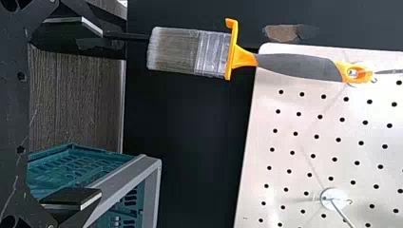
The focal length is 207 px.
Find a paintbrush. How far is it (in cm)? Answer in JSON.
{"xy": [187, 51], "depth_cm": 23.9}
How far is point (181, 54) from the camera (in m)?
0.24
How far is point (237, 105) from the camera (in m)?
0.36
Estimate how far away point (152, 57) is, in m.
0.25
